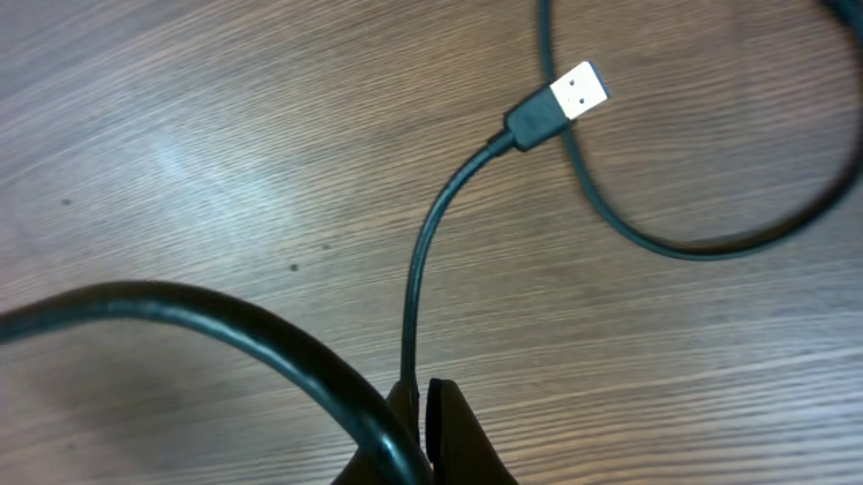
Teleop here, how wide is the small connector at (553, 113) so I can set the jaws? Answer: 1.2 centimetres or so.
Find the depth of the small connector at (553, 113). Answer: Somewhere near 12.0 centimetres.
